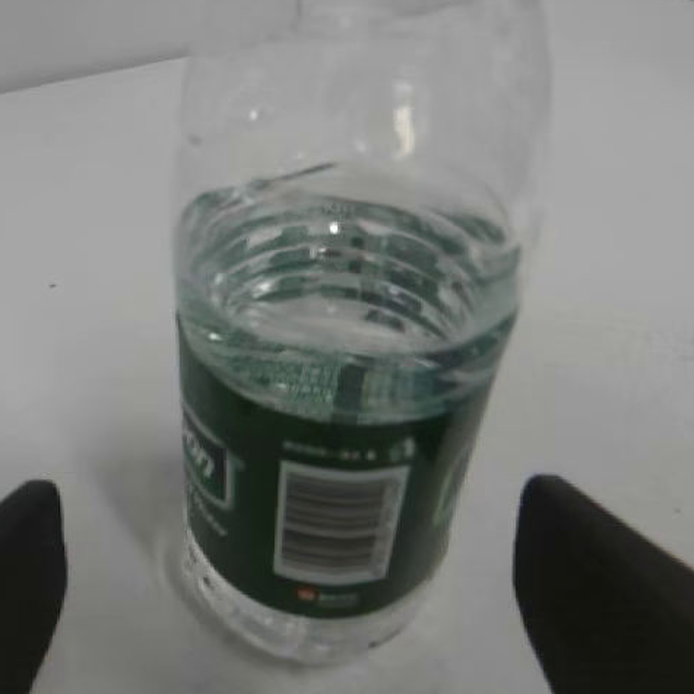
In your own frame, how far and which ways do you need to move to touch the bottle @ 360,164?
A) right 3.7 centimetres, then up 2.1 centimetres, then forward 25.5 centimetres B) left 3.7 centimetres, then up 2.1 centimetres, then forward 25.5 centimetres C) right 3.7 centimetres, then down 2.1 centimetres, then forward 25.5 centimetres D) left 3.7 centimetres, then down 2.1 centimetres, then forward 25.5 centimetres

A) right 3.7 centimetres, then up 2.1 centimetres, then forward 25.5 centimetres

